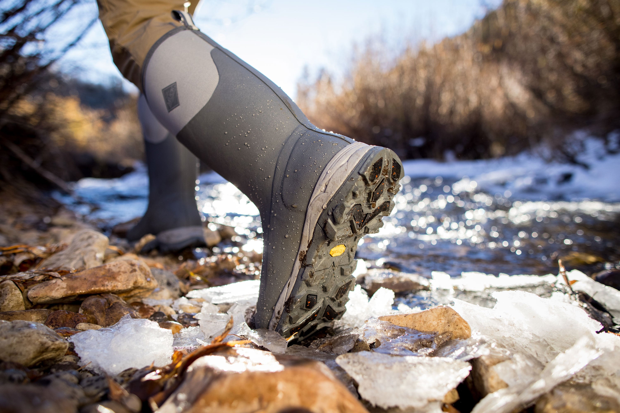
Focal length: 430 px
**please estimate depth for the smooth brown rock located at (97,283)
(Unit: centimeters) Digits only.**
60.2

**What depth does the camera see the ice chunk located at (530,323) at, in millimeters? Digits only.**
505

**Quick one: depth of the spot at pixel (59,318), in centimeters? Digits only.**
53.9

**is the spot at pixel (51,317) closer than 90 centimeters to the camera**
yep

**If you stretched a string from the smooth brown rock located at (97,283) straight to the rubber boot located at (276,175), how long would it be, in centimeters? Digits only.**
29.6

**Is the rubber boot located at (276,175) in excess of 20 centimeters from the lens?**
yep

